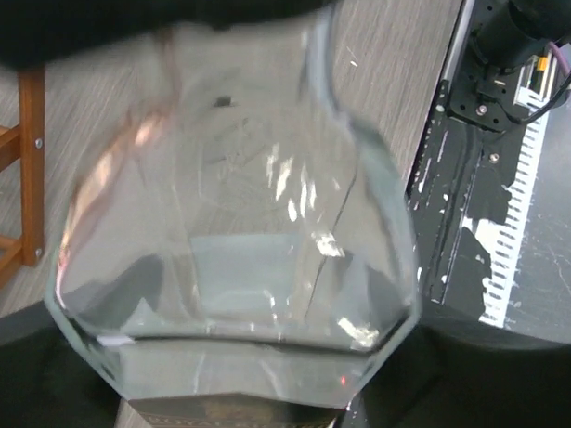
<question>Can you tell me which is farther away, the surface at [533, 218] or the surface at [398, 368]?</question>
<answer>The surface at [533, 218]</answer>
<question>The surface at [467, 391] is how far from the camera?</question>
<answer>6.5 centimetres</answer>
<question>What is the distance between the camera and the surface at [412, 141]?</question>
<answer>44.5 centimetres</answer>
<question>Find the depth of the surface at [569, 252].</question>
<answer>45.0 centimetres</answer>
<question>Tell me if the surface at [514, 279] is farther away than the surface at [421, 375].</question>
<answer>Yes</answer>
<question>Measure the surface at [514, 279] to the surface at [467, 391], straight line.</question>
<answer>41.9 centimetres</answer>
